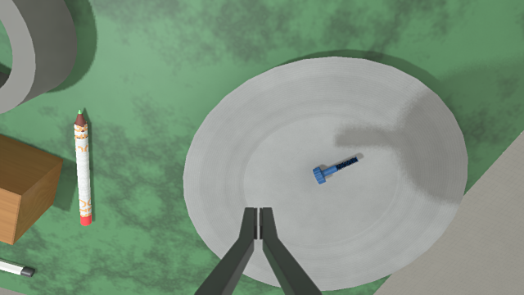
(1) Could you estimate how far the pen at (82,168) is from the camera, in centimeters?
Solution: 28.1 cm
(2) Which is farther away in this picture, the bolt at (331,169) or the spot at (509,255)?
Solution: The spot at (509,255)
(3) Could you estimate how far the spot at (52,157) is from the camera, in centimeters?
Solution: 28.3 cm
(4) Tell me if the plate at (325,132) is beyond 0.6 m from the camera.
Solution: No
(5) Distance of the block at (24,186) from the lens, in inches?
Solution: 9.7 in
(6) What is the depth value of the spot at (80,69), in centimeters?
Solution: 24.9 cm
